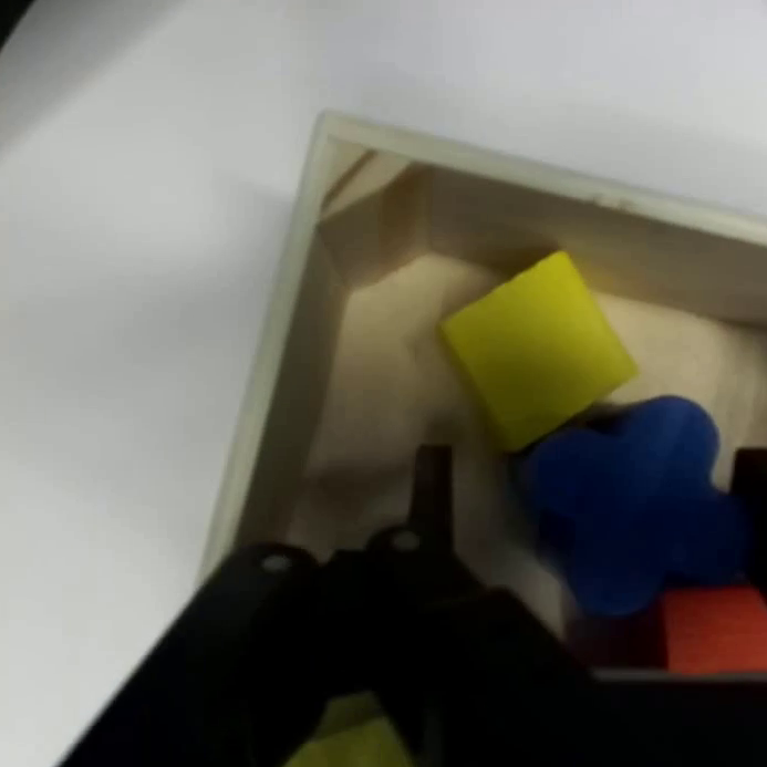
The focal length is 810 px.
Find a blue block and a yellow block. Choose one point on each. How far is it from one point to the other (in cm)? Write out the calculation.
Blue block: at (629, 498), depth: about 15.3 cm
Yellow block: at (538, 348), depth: about 16.0 cm
Gap in the image plane: about 3.3 cm
Depth gap = 16.0 - 15.3 = 0.7 cm
Straight-line distance = sqrt(gap in the image plane^2 + depth gap^2) = sqrt(3.3^2 + 0.7^2) = 3.4 cm
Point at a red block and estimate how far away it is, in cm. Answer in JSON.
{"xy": [732, 630], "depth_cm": 15.3}
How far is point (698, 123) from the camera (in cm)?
19.7
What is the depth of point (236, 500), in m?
0.130
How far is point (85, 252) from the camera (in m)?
0.192
